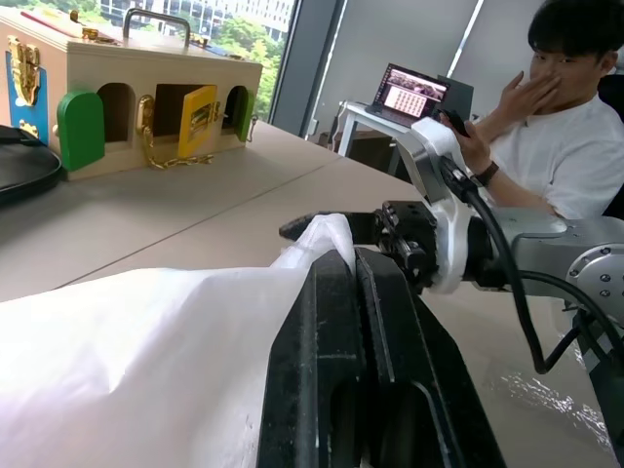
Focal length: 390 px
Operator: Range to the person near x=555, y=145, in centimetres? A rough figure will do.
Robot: It's roughly 90 cm from the lens.
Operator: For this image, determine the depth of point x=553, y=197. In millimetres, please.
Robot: The depth is 890 mm.
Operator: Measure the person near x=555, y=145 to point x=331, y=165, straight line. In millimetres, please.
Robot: 562 mm or so.
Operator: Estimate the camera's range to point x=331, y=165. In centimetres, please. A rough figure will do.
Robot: 74 cm.
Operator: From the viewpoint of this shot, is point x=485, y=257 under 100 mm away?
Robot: Nope
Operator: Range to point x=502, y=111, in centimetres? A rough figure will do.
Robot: Roughly 87 cm.
